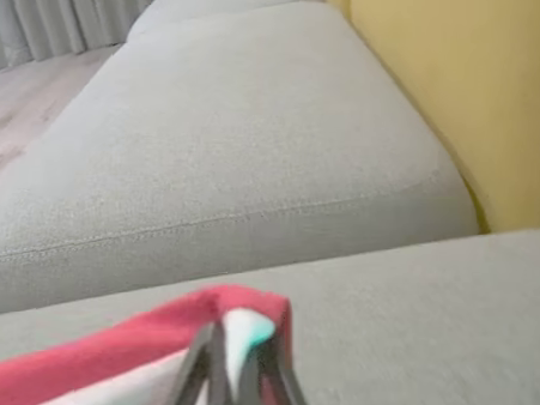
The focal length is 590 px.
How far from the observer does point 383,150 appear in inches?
25.48

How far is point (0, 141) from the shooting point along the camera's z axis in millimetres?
2238

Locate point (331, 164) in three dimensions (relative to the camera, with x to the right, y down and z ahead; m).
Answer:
(0.062, -0.037, 0.622)

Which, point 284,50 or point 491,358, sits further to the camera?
point 284,50

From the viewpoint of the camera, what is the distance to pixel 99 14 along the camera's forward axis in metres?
3.597

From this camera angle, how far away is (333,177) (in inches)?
23.82

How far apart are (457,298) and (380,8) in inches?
33.89

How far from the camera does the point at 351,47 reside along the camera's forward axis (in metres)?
1.049

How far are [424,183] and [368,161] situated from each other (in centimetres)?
6.2

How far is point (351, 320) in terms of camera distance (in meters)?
0.339

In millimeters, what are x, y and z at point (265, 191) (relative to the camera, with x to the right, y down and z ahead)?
(-5, -10, 600)

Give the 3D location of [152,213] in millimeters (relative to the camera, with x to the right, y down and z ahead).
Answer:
(-120, 12, 600)

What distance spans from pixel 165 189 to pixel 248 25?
0.760m

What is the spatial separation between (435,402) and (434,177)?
0.370 metres

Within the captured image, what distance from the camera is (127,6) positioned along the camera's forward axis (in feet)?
11.778

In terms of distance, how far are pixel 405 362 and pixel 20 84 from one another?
10.537 feet

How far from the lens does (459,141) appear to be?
2.203 ft

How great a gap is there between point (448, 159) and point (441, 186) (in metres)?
0.043

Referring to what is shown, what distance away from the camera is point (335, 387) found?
0.286 metres
